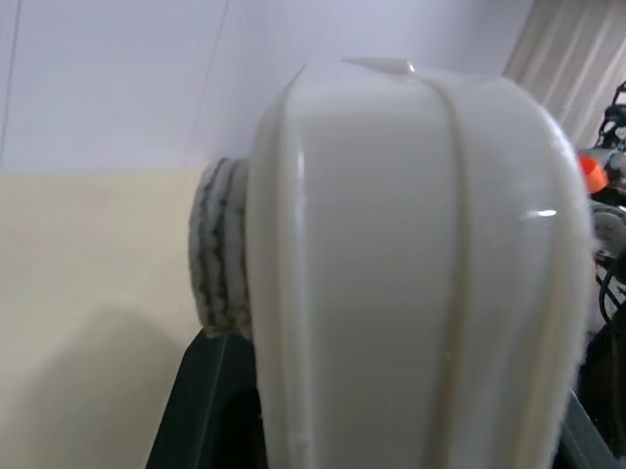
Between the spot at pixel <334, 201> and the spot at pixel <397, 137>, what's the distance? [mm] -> 15 mm.
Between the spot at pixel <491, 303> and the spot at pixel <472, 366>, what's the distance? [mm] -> 10 mm.
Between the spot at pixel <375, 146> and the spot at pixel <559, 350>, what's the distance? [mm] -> 41 mm.
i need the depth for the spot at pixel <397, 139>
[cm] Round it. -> 7 cm.
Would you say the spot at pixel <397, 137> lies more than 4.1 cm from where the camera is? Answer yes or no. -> Yes.
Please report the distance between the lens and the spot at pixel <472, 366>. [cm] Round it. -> 6 cm.
